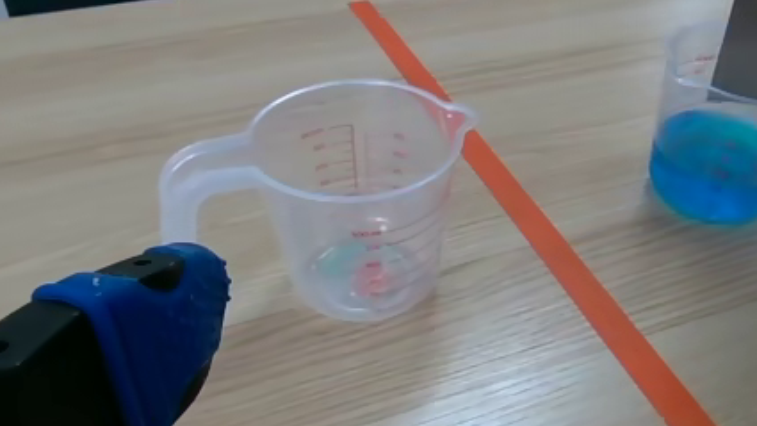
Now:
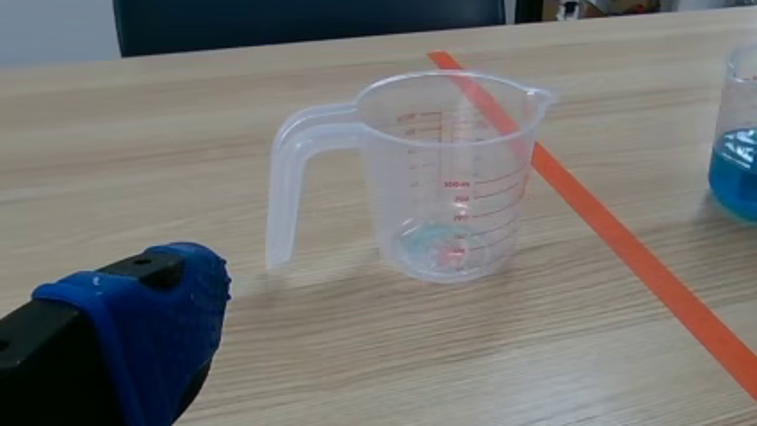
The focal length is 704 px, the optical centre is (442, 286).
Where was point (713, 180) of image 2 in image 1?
[653, 170]
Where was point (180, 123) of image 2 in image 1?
[70, 112]
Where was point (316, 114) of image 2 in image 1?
[204, 150]
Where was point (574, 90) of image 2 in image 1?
[509, 49]
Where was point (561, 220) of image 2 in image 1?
[492, 226]
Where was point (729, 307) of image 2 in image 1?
[665, 333]
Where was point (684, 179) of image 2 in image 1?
[624, 165]
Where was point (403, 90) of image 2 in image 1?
[307, 103]
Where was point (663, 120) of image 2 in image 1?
[604, 86]
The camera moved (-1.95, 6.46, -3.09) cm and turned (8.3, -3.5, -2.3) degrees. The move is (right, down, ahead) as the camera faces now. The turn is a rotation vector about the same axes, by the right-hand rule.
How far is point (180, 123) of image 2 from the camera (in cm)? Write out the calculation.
Match in image 1: (70, 112)
Lens distortion: small
Corrected for the turn = (70, 112) rotated by (-8.3, 3.5, 2.3) degrees = (137, 208)
Shift in y = 208 − 123 = 85 px
Pixels from centre = 208 − 286 = -78 px
Depth = (focal length × move down − pixels from centre × move ahead) ÷ shift = (704 × 6.46 − (-78) × (-3.09)) ÷ 85 = (4547.84 − 241.02) ÷ 85 = 4306.82 ÷ 85 = 50.7 cm
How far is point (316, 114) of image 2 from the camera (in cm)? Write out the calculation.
Match in image 1: (204, 150)
Lens distortion: small
Corrected for the turn = (204, 150) rotated by (-8.3, 3.5, 2.3) degrees = (258, 247)
Shift in y = 247 − 114 = 133 px
Pixels from centre = 247 − 286 = -39 px
Depth = (focal length × move down − pixels from centre × move ahead) ÷ shift = (704 × 6.46 − (-39) × (-3.09)) ÷ 133 = (4547.84 − 120.51) ÷ 133 = 4427.33 ÷ 133 = 33.3 cm
